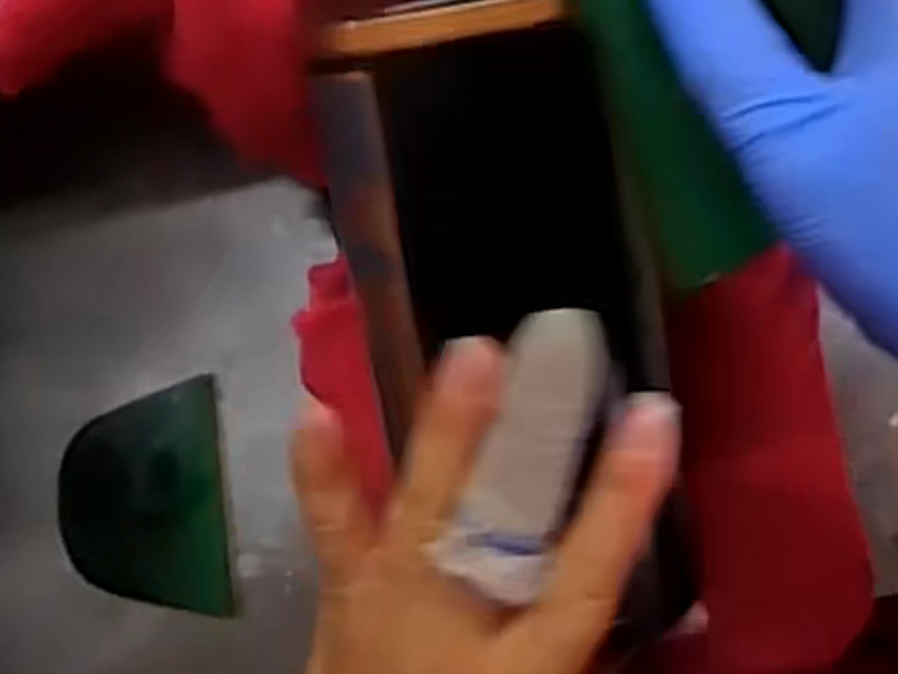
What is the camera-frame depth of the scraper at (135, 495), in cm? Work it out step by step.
Edge pixels: (202, 374), (204, 615)
Physical size across the line of sight ≈ 8.4 cm
Size in pixels = √((204 - 202)² + (615 - 374)²) = 241 px
Focal length ≈ 1180 px
Distance = focal length × physical size / size in pixels = 1180 × 8.4 / 241 = 41.1 cm
